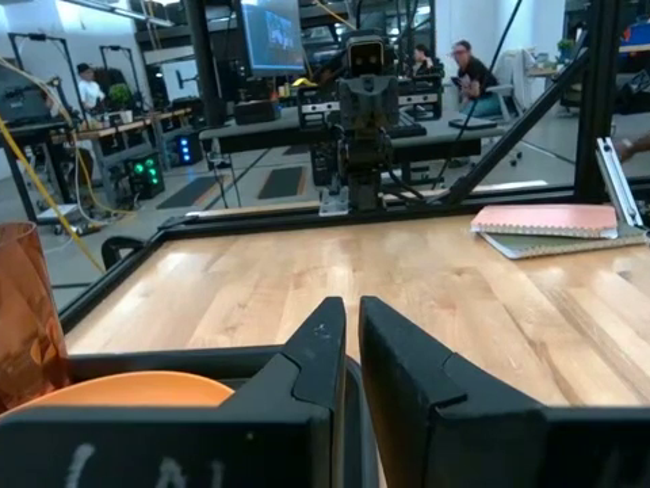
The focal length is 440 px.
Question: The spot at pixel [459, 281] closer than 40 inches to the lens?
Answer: yes

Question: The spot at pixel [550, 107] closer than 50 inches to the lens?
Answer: yes

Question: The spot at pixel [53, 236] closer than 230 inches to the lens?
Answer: yes

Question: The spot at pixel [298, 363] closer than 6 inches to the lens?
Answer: yes

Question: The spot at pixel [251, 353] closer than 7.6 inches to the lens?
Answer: no

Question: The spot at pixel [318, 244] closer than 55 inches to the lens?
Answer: yes

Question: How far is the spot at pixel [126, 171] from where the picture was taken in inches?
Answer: ~213.9 inches

